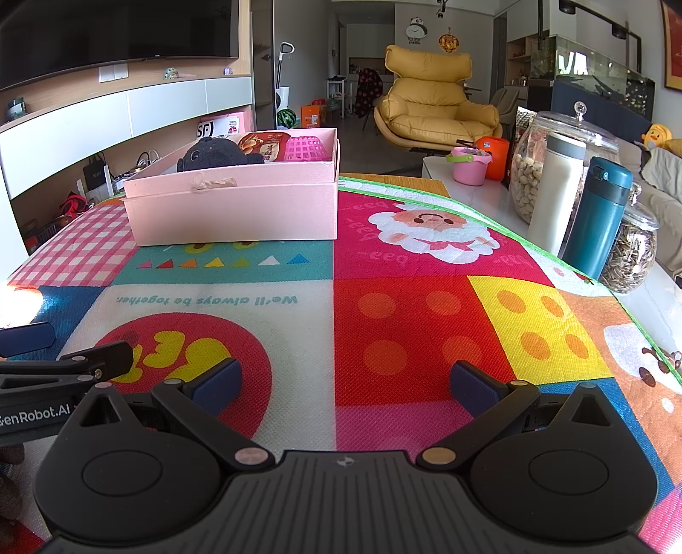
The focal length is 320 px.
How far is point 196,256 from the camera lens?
0.243 metres

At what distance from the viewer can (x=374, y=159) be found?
2.447 metres

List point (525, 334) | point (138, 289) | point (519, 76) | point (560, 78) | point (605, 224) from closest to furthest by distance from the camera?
point (525, 334) → point (138, 289) → point (605, 224) → point (560, 78) → point (519, 76)

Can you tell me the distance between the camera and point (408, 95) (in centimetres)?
181.0

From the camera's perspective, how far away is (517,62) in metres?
3.070

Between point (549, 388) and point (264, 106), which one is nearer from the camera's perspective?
point (549, 388)

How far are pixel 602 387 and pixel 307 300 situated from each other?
20.1cm

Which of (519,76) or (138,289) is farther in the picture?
(519,76)

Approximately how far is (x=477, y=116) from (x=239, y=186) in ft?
6.111

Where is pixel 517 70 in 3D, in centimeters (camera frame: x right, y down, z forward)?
(238.5, -300.9, 315.0)

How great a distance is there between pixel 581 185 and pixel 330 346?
0.461 m

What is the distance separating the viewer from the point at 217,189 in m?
0.231

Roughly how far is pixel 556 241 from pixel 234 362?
49.7 centimetres

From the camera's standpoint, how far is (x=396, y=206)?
1.064ft

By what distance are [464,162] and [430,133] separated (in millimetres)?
903

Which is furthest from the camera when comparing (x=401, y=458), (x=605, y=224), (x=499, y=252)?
(x=605, y=224)

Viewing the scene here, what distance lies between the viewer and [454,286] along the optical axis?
208mm

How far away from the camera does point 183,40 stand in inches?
41.40

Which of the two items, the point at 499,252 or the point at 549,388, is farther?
the point at 499,252

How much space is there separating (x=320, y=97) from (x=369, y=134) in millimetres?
1566

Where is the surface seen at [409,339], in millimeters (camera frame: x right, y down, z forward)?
(35, 28, 171)

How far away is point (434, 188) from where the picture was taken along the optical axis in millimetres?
405

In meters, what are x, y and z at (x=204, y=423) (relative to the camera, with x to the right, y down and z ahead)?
(-0.033, 0.031, 0.064)
